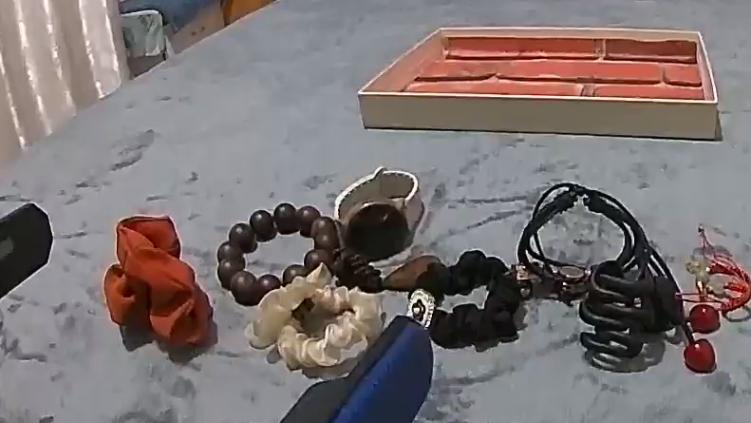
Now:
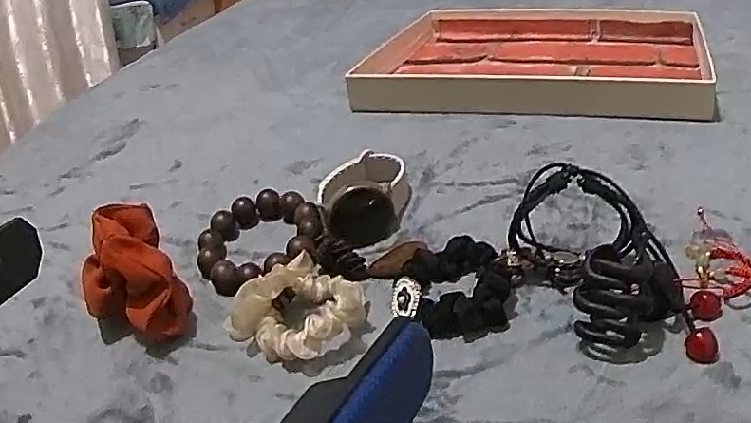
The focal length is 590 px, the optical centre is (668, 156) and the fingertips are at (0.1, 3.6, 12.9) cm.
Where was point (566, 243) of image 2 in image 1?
[572, 258]
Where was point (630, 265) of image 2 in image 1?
[633, 280]
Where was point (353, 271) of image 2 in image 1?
[369, 283]
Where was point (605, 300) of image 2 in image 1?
[609, 312]
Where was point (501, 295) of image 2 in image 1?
[511, 307]
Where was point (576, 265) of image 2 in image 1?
[582, 280]
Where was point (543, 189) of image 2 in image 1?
[551, 207]
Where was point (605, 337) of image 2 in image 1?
[609, 348]
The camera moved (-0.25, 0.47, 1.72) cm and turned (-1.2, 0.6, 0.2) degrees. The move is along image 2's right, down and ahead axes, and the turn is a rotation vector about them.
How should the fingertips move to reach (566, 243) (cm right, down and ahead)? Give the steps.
Same point in image 1: (572, 258)
Lens distortion: small
Without the rotation = (572, 258) rotated by (1.2, -0.6, -0.2) degrees = (566, 246)
Parallax in y = 246 − 243 = 3 px, too small to triangulate
Depth by eye ≈ 33.5 cm
Right of the camera = (x − centre x) × depth ÷ focal length = (566 − 668) × 33.5 ÷ 590 = -5.8 cm
Down from the camera = (y − centre y) × depth ÷ focal length = (243 − 156) × 33.5 ÷ 590 = 4.9 cm
Offset = (right, down, depth) − fingertips = (-5.8, 4.9, 33.5) − (0.1, 3.6, 12.9) = (-5.9, 1.3, 20.6) cm
Is that point where the fingertips would close? no
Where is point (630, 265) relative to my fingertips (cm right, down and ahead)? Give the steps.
Same point in image 1: (633, 280)
Lens distortion: small
Without the rotation = (633, 280) rotated by (1.2, -0.6, -0.2) degrees = (627, 267)
Parallax in x = 627 − 630 = -3 px, too small to triangulate
Depth by eye ≈ 27.4 cm
Right of the camera = (x − centre x) × depth ÷ focal length = (630 − 668) × 27.4 ÷ 590 = -1.8 cm
Down from the camera = (y − centre y) × depth ÷ focal length = (265 − 156) × 27.4 ÷ 590 = 5.1 cm
Offset = (right, down, depth) − fingertips = (-1.8, 5.1, 27.4) − (0.1, 3.6, 12.9) = (-1.9, 1.5, 14.5) cm
Is that point where the fingertips would close? no
